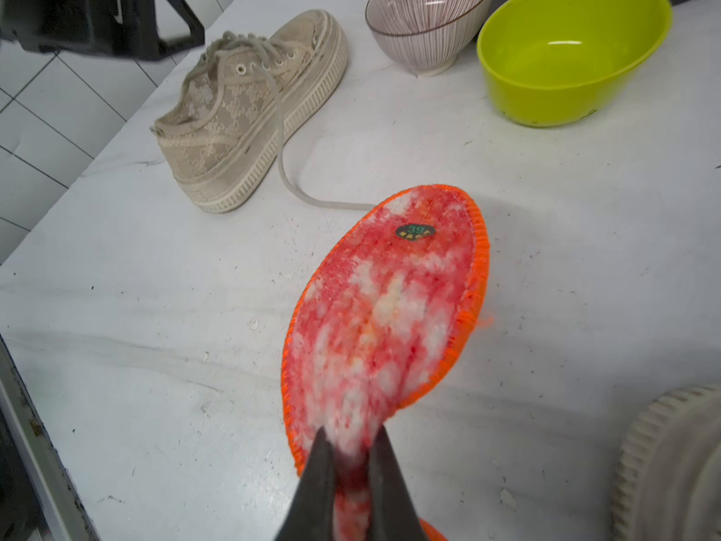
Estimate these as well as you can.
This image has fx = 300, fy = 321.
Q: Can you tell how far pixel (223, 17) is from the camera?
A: I'd estimate 0.565 m.
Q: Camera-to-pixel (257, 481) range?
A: Depth: 0.202 m.
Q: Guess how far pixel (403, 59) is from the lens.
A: Maybe 0.291 m.
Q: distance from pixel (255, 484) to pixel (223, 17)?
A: Roughly 0.711 m in a straight line.
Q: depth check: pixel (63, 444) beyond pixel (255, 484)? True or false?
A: True
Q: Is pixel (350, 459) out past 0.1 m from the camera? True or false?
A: False
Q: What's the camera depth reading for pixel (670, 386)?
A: I'd estimate 0.165 m.
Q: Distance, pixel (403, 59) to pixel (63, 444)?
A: 0.451 m or so.
